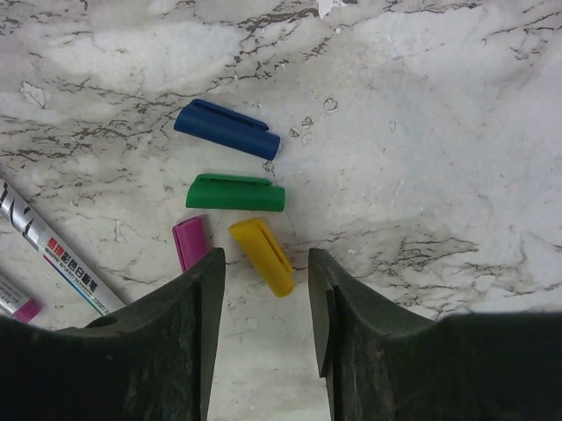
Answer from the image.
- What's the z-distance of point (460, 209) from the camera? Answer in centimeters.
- ~16.2 centimeters
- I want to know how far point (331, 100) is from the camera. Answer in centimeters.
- ~14.4 centimeters
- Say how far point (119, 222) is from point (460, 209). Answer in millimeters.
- ~159 millimeters
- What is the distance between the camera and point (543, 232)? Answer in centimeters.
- ~16.7 centimeters
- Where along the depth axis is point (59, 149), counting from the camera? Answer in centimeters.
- ~14.6 centimeters
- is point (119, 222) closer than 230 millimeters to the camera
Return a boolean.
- true
